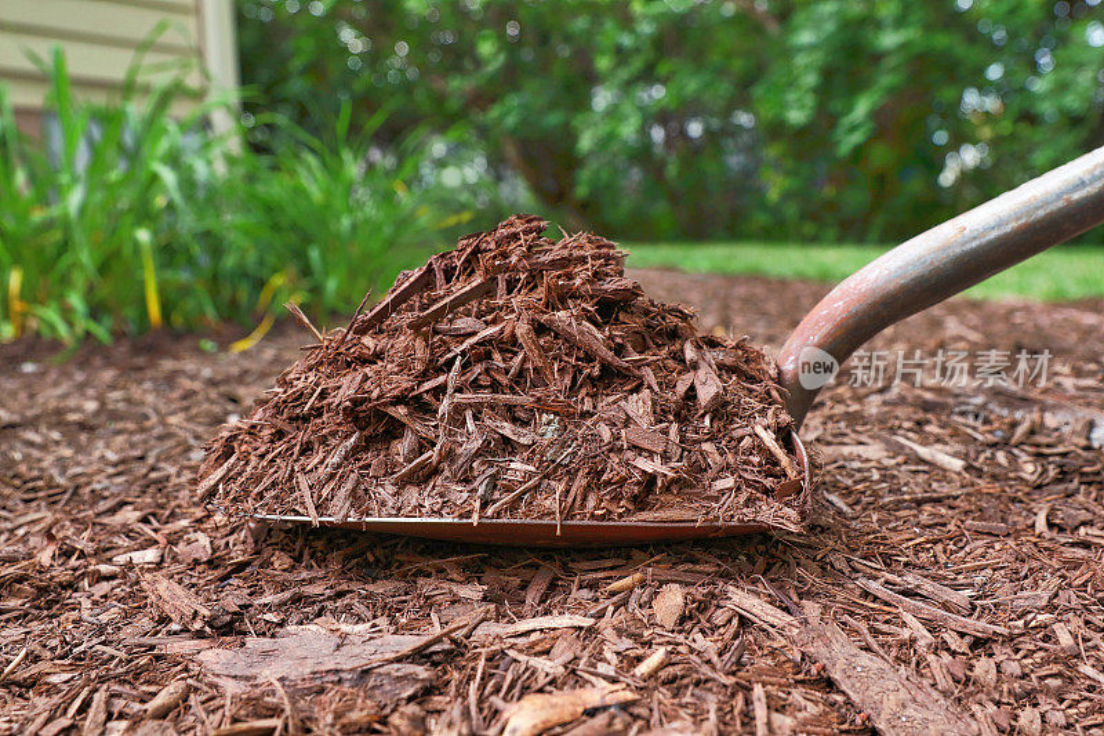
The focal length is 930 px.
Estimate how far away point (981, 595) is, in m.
0.509
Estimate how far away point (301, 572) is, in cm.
52.6
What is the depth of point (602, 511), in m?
0.483
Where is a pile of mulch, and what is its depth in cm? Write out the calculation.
Position in the image: (519, 402)
Opposite edges: (213, 443), (780, 398)
Apparent size = sqrt((780 - 213)^2 + (443 - 398)^2) = 569 px
Real size ≈ 32.0 cm
Distance = focal length * real size / apparent size = 930 * 32.0 / 569 = 52.3 cm
